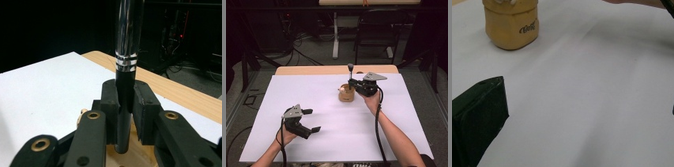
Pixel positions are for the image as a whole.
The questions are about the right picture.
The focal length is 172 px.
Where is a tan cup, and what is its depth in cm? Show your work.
Location: (511, 22)
Opposite edges: (485, 18), (537, 17)
Apparent size = sqrt((537 - 485)**2 + (18 - 17)**2) = 52 px
Actual size ~ 7.4 cm
Depth = focal length * actual size / apparent size = 172 * 7.4 / 52 = 24.5 cm
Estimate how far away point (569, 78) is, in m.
0.242
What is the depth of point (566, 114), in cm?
20.1
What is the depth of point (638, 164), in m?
0.170
